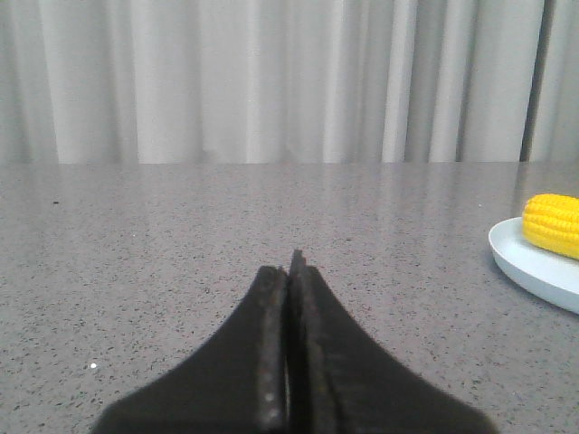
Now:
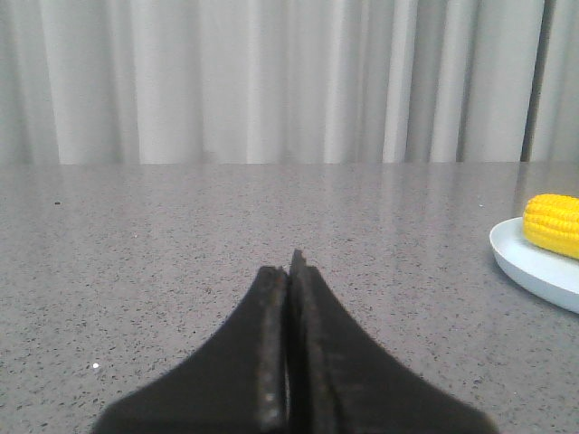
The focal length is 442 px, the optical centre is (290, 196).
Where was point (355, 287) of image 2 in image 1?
[353, 286]
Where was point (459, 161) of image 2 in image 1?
[458, 161]
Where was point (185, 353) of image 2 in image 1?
[184, 352]
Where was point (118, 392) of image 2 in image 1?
[116, 392]
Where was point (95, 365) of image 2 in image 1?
[93, 365]
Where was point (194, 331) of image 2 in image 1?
[193, 331]
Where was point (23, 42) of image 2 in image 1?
[22, 42]
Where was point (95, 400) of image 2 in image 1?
[92, 401]
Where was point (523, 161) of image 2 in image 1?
[522, 161]
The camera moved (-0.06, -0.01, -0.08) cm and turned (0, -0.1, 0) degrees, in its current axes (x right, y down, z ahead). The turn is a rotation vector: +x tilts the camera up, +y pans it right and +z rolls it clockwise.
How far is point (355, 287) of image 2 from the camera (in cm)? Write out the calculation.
In image 1: (353, 286)
Lens distortion: small
Without the rotation = (353, 286) rotated by (0, 0.1, 0) degrees = (354, 286)
Disparity in x = 354 − 355 = -1 px, too small to triangulate
Depth by eye ≈ 34.6 cm
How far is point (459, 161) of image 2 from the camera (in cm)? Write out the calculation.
In image 1: (458, 161)
Lens distortion: small
Without the rotation = (458, 161) rotated by (0, 0.1, 0) degrees = (459, 161)
Disparity in x = 459 − 459 = 0 px, too small to triangulate
Depth by eye ≈ 80.2 cm
